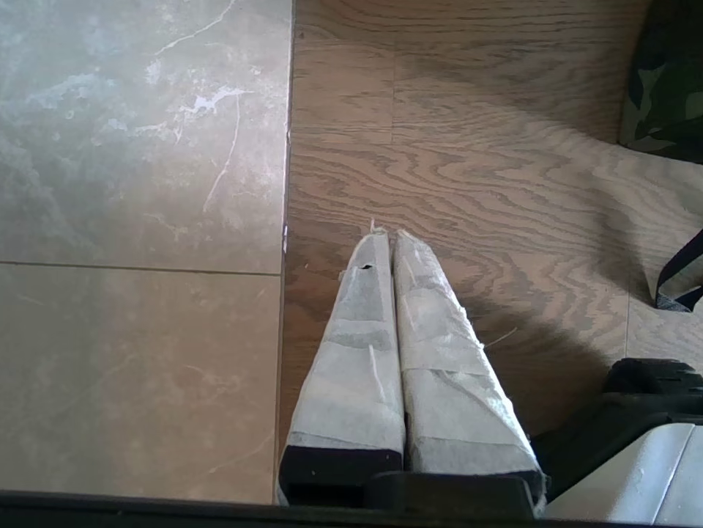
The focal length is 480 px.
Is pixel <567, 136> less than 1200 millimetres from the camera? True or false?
true
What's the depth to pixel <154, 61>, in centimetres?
60.6 centimetres
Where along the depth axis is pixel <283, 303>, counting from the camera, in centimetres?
60.5 centimetres
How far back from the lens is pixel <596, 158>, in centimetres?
60.0 centimetres
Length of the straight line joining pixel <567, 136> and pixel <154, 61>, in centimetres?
53.7 centimetres
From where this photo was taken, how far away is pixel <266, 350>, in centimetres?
60.2 centimetres
